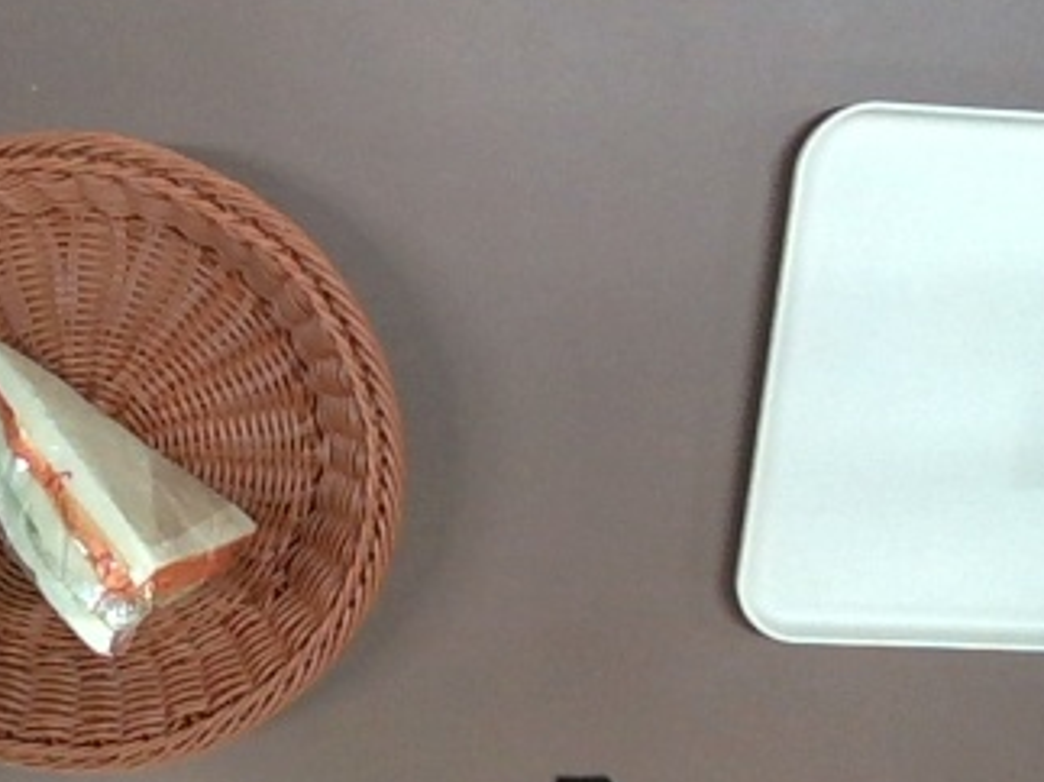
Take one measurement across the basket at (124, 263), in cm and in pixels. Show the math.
True size ≈ 29.1 cm
Opposite edges: (66, 134), (66, 767)
Apparent size = 767 - 134 = 633 px
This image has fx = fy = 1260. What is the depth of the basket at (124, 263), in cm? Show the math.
Distance from the camera = focal length × true size / apparent size = 1260 × 29.1 / 633 = 57.9 cm
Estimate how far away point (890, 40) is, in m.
0.565
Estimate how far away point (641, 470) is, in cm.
61.4
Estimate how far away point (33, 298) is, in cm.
57.1
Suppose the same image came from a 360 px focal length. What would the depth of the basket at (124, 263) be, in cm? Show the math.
Distance from the camera = focal length × true size / apparent size = 360 × 29.1 / 633 = 16.5 cm
